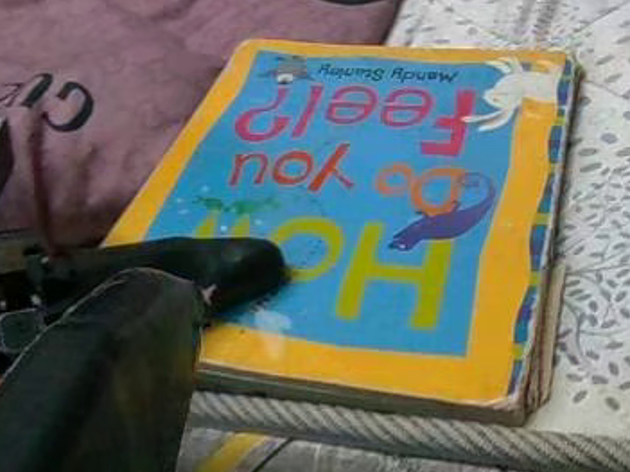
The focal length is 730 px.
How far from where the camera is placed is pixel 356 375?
0.230 meters

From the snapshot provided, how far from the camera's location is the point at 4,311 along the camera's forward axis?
23.4cm

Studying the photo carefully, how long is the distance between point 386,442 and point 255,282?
7.4cm

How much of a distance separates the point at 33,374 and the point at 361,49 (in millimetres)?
310

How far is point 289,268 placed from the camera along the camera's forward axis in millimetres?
267

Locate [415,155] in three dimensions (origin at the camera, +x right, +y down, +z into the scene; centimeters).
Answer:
(4.1, -3.3, 29.6)

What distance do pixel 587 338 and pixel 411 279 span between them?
6.2 centimetres

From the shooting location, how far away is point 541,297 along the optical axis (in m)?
0.234

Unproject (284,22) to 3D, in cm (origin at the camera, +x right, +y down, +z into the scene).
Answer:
(-1.6, -11.8, 41.2)

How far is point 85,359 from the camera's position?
0.072 metres

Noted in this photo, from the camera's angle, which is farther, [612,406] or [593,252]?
[593,252]

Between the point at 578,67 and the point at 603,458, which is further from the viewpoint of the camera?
the point at 578,67

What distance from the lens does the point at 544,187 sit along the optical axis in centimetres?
26.9

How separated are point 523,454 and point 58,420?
0.164m

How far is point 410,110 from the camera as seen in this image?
318 millimetres

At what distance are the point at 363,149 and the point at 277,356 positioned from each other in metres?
0.103

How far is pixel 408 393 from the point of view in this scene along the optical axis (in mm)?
221

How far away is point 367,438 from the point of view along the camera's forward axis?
0.222 m

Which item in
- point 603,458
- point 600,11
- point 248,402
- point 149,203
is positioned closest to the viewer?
point 603,458

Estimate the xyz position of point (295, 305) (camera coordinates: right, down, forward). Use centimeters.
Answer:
(-0.6, 2.4, 25.5)

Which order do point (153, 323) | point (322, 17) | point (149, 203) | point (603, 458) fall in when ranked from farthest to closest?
1. point (322, 17)
2. point (149, 203)
3. point (603, 458)
4. point (153, 323)

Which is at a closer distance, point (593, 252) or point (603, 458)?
point (603, 458)

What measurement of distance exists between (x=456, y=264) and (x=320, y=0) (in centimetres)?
22.9
